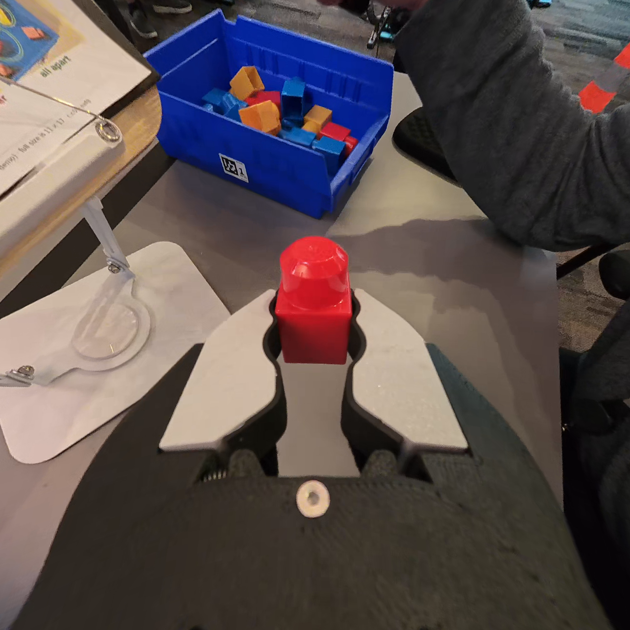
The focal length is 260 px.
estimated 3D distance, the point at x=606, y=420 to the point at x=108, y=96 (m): 0.470
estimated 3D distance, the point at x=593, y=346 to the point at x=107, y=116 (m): 0.518
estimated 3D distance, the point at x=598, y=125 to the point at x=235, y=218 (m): 0.403
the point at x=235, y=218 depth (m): 0.365
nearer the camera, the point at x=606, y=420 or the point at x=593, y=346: point at x=606, y=420
